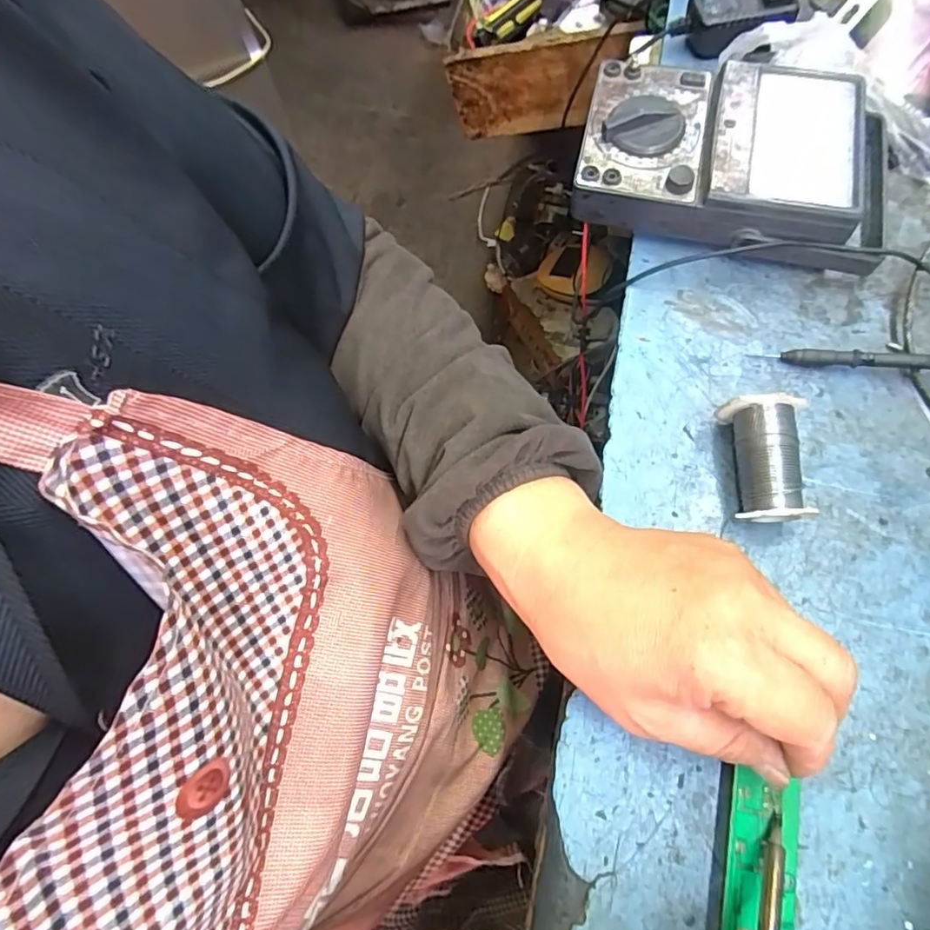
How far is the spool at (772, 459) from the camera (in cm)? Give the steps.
Endpoints: (756, 395), (777, 522)
Physical span: about 6.7 cm
Span in pixels = sqrt((777 - 756)^2 + (522 - 395)^2) = 129 px
Focal length: about 570 px
Distance = focal length * physical span / span in pixels = 570 * 6.7 / 129 = 29.6 cm
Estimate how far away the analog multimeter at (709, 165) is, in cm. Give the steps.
Endpoints: (583, 136), (884, 179)
Physical span: about 19.1 cm
Span in pixels = sqrt((884 - 583)^2 + (179 - 136)^2) = 304 px
Distance = focal length * physical span / span in pixels = 570 * 19.1 / 304 = 35.8 cm
